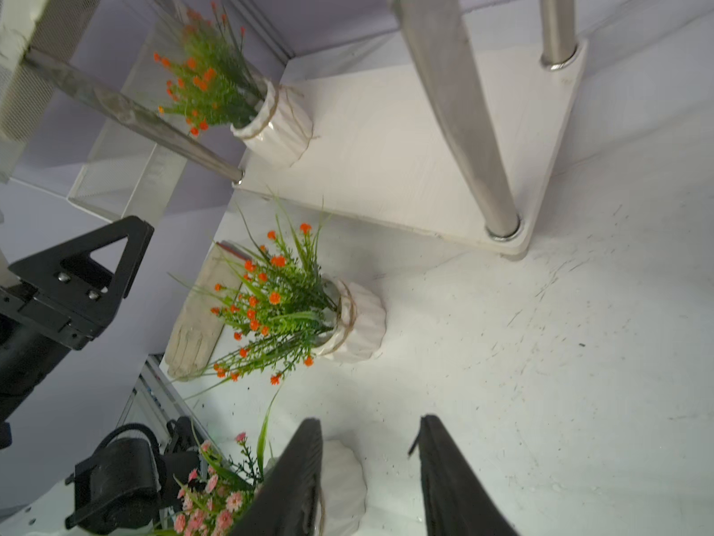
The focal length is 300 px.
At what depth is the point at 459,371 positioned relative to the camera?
306 millimetres

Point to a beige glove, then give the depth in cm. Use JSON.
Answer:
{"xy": [194, 325], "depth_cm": 58.6}

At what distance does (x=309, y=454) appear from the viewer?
0.081 metres

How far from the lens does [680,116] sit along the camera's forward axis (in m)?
0.256

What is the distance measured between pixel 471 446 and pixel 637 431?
0.418ft

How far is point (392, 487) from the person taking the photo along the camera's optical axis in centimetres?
31.4

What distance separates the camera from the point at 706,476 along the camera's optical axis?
19.8 cm

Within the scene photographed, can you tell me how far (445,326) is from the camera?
0.327 metres

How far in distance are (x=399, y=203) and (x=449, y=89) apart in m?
0.200

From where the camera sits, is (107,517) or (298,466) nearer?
(298,466)

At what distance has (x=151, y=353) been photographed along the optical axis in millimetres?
695

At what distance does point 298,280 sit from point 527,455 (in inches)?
9.57

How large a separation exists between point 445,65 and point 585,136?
27.0cm

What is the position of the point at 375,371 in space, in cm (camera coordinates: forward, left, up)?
(36.1, -2.3, -11.5)

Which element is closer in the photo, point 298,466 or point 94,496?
point 298,466

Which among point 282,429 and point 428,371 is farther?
point 282,429

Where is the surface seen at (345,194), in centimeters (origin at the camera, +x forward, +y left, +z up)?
(37.9, 1.4, 8.7)

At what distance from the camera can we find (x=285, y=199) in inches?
17.80
